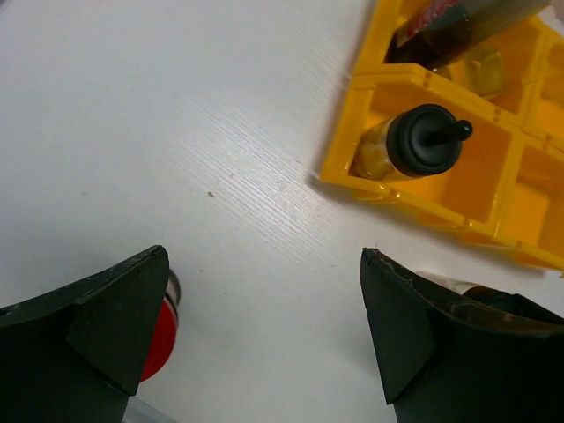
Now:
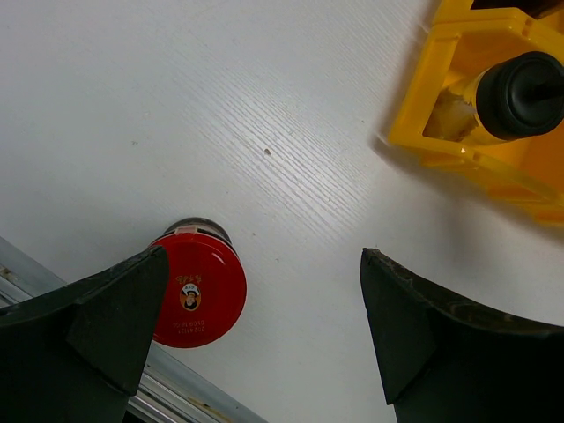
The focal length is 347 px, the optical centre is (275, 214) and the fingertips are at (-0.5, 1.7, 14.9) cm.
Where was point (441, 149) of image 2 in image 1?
[362, 186]
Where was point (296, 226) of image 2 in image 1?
[241, 260]
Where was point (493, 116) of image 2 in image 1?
[400, 158]
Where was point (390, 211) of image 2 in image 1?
[329, 241]
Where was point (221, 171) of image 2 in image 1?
[168, 214]
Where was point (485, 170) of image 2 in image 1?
[403, 203]
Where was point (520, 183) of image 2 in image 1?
[436, 213]
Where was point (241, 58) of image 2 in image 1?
[183, 111]
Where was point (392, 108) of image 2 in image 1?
[324, 149]
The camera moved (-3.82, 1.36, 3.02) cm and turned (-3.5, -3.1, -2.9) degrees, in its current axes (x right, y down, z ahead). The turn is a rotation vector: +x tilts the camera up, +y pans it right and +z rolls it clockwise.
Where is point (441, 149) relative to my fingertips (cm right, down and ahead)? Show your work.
In image 1: (362, 186)
Lens distortion: small
Corrected for the turn = (362, 186) rotated by (3.5, 3.1, 2.9) degrees = (385, 169)
Shift in x = 385 − 441 = -56 px
Pixels from centre = 385 − 275 = 110 px
Depth = (focal length × move right − pixels from centre × move ahead) ÷ shift = (347 × (-3.82) − 110 × 3.02) ÷ (-56) = (-1325.54 − 332.2) ÷ (-56) = -1657.74 ÷ (-56) = 29.6 cm
Right of the camera ≈ 14.3 cm
Down from the camera ≈ -5.6 cm
Offset = (right, down, depth) − fingertips = (14.3, -5.6, 29.6) − (-0.5, 1.7, 14.9) = (14.8, -7.3, 14.7) cm
Between the fingers? no
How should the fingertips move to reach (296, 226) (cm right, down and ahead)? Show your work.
In image 1: (241, 260)
Lens distortion: small
Corrected for the turn = (241, 260) rotated by (3.5, 3.1, 2.9) degrees = (258, 237)
Shift in x = 258 − 296 = -38 px
Pixels from centre = 258 − 275 = -17 px
Depth = (focal length × move right − pixels from centre × move ahead) ÷ shift = (347 × (-3.82) − (-17) × 3.02) ÷ (-38) = (-1325.54 − (-51.34)) ÷ (-38) = -1274.2 ÷ (-38) = 33.5 cm
Right of the camera = (x − centre x) × depth ÷ focal length = (296 − 275) × 33.5 ÷ 347 = 2.0 cm
Down from the camera = (y − centre y) × depth ÷ focal length = (226 − 214) × 33.5 ÷ 347 = 1.2 cm
Offset = (right, down, depth) − fingertips = (2.0, 1.2, 33.5) − (-0.5, 1.7, 14.9) = (2.5, -0.5, 18.6) cm
Between the fingers? no
